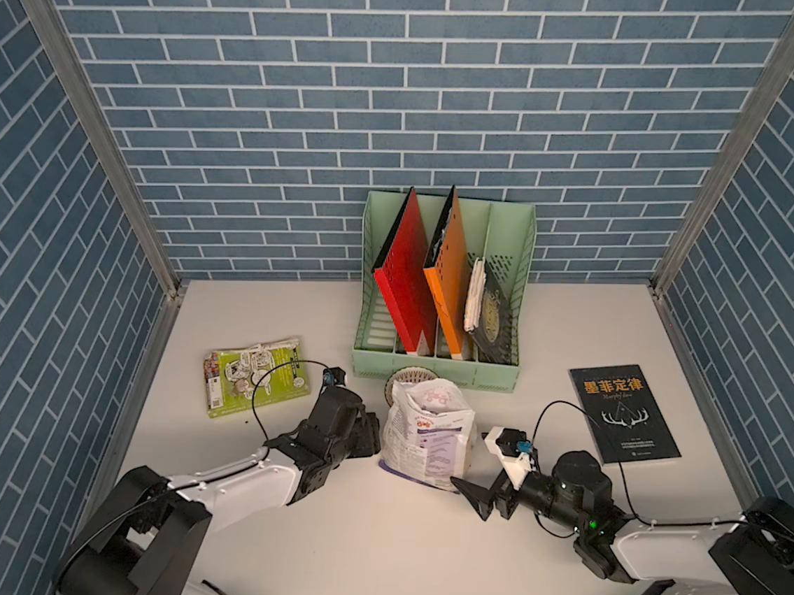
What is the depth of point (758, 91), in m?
0.907
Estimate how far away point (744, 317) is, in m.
0.986
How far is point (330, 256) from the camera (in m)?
1.209
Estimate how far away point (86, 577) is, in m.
0.443
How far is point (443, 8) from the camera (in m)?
0.806
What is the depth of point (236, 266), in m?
1.239
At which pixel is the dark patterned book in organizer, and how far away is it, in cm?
(494, 340), 99.5 cm
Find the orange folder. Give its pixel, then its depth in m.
(450, 279), 0.935 m
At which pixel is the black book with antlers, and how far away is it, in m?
(626, 424), 0.985 m
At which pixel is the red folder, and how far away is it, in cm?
(404, 282), 86.4 cm
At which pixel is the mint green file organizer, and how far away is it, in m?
(504, 231), 1.050 m
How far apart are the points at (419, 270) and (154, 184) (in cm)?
61.8
